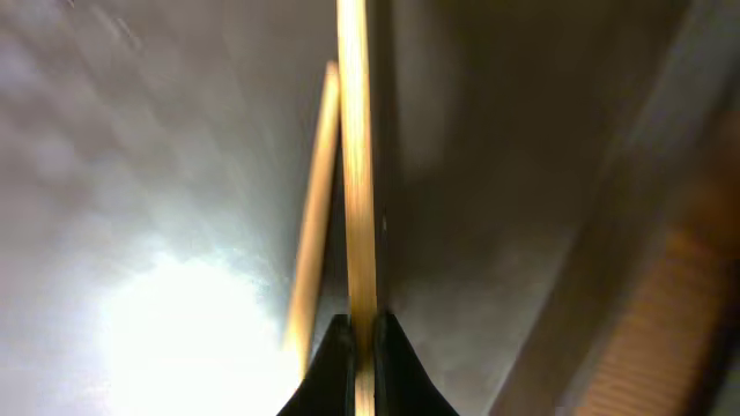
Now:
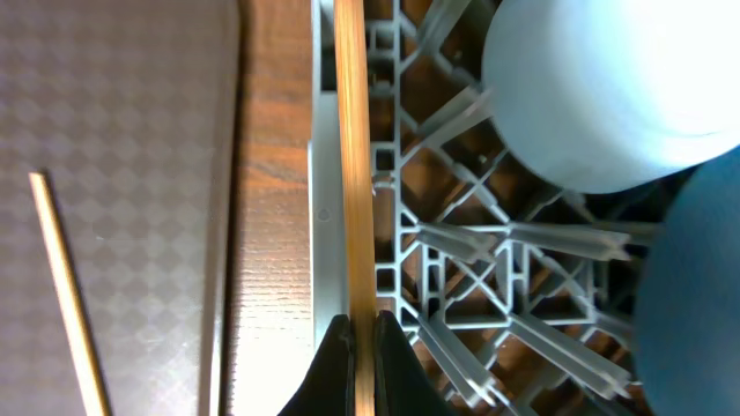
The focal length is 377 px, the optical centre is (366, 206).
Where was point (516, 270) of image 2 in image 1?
out of view
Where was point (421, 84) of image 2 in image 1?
out of view
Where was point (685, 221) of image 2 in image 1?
out of view
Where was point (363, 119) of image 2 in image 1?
moved
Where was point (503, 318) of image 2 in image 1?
out of view
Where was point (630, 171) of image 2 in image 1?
out of view
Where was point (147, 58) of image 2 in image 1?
out of view
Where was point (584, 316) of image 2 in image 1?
out of view
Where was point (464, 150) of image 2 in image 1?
out of view
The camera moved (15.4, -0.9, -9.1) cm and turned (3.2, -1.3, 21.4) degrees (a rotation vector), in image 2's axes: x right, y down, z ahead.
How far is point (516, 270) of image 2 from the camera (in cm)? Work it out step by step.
Match in image 1: out of view, so can't triangulate
Estimated depth ≈ 21.8 cm
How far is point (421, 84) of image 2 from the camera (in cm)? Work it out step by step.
Match in image 1: out of view, so can't triangulate
Estimated depth ≈ 21.8 cm
